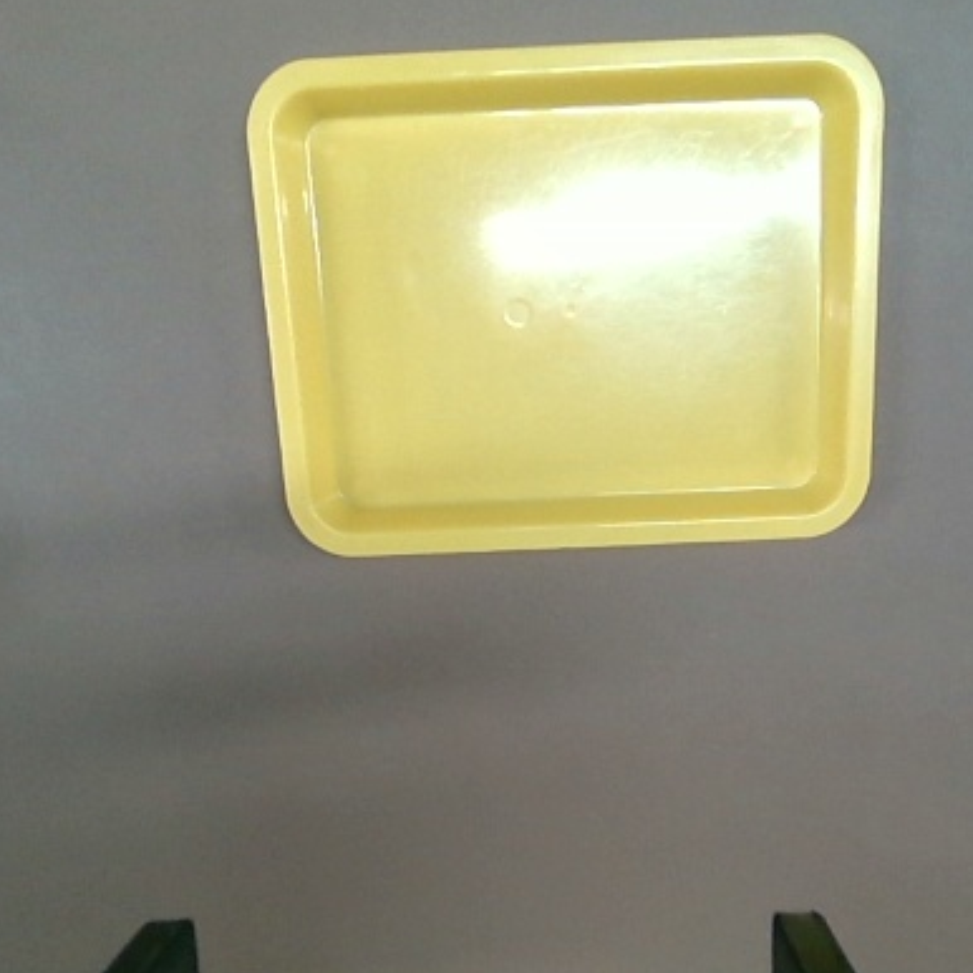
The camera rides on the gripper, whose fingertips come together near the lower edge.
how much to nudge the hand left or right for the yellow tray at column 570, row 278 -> right: 2.6 cm
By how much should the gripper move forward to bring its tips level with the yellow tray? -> 40.8 cm
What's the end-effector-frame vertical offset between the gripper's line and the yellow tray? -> up: 18.3 cm
